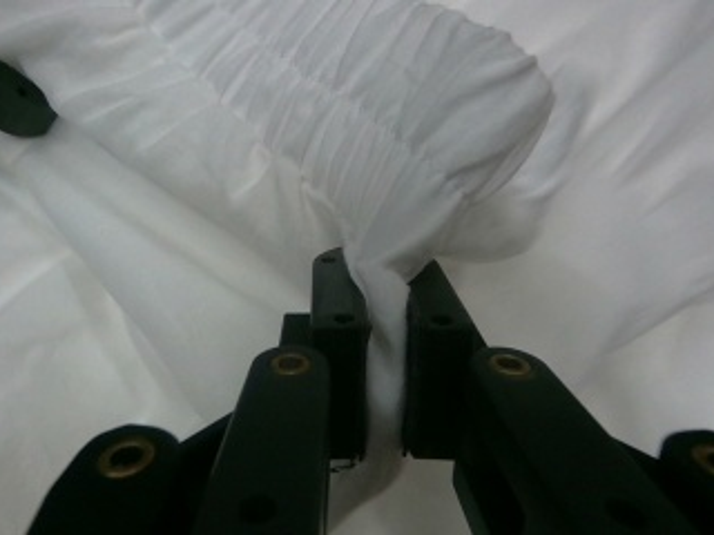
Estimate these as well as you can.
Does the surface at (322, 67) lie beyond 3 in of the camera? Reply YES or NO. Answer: YES.
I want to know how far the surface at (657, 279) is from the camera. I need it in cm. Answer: 19.1 cm from the camera.
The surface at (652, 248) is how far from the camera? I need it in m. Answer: Maybe 0.198 m.
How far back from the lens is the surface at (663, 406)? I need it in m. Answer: Depth: 0.171 m.
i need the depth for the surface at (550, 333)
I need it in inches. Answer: I'd say 7.0 in.
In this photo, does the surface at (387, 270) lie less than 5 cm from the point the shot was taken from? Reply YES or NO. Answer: NO.
